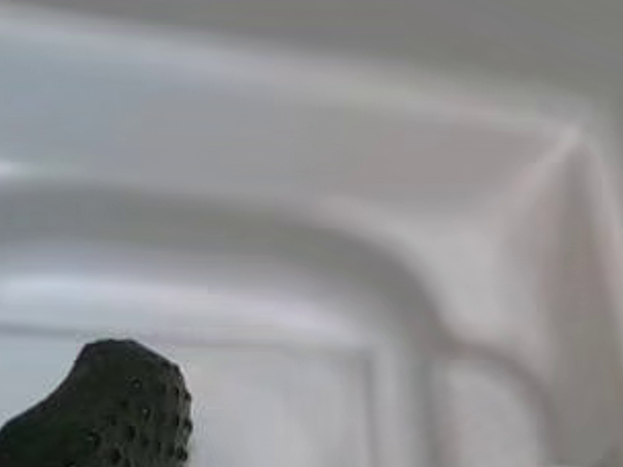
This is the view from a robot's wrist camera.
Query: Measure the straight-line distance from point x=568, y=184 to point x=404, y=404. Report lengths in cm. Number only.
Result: 4.2
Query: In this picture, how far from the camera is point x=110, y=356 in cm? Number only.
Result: 9.0
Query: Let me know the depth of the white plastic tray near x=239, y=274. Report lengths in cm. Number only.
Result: 12.0
